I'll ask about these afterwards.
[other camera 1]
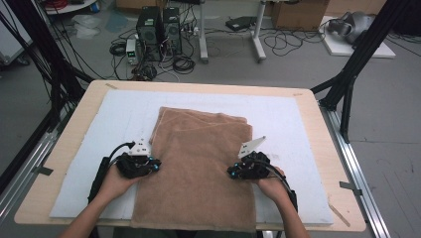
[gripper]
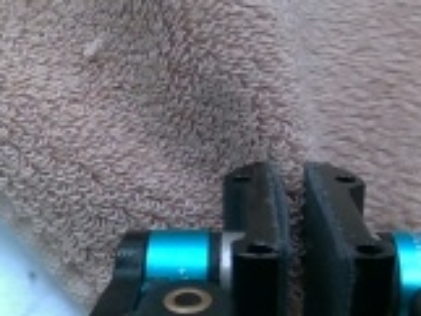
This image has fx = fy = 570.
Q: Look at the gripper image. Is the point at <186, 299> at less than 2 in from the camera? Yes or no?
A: no
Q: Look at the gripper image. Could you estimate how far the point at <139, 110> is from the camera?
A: about 4.5 in
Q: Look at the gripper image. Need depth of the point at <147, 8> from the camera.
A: about 4.8 in
